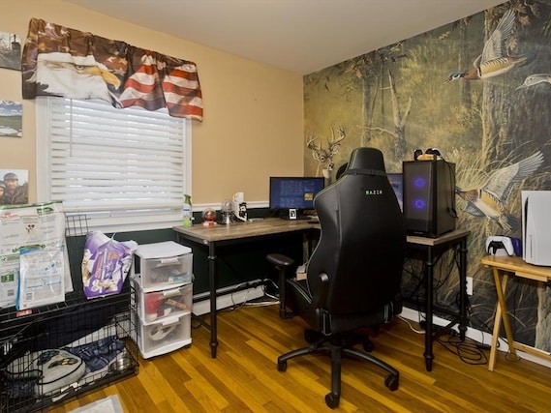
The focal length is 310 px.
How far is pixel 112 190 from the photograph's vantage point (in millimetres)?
2295

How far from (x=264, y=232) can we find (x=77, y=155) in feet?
4.77

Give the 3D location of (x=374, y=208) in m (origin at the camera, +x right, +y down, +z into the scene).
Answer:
(0.50, 0.01, 1.59)

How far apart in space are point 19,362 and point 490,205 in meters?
3.31

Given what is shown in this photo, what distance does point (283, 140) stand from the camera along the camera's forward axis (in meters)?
3.47

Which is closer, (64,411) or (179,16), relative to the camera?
(64,411)

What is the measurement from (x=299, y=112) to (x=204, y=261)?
2.03 m

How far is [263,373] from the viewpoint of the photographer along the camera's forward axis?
1.93m

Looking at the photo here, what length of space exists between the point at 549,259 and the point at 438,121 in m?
1.26

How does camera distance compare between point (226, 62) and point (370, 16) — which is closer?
point (370, 16)

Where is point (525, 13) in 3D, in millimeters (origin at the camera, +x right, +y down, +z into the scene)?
(1657, -1287, 2112)

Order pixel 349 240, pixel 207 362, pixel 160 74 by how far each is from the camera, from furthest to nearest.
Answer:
pixel 160 74, pixel 207 362, pixel 349 240

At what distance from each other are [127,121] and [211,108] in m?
0.77

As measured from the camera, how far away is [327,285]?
156 cm

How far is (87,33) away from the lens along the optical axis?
2.11 metres

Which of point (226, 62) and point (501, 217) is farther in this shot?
point (226, 62)

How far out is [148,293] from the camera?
2014 mm

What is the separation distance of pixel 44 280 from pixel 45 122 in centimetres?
104

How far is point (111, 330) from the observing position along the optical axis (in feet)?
7.52

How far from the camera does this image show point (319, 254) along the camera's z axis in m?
1.61

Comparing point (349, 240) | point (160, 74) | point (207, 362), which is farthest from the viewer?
point (160, 74)

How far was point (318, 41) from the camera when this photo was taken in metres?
2.72

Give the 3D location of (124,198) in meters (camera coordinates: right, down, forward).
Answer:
(-1.18, -0.06, 2.35)
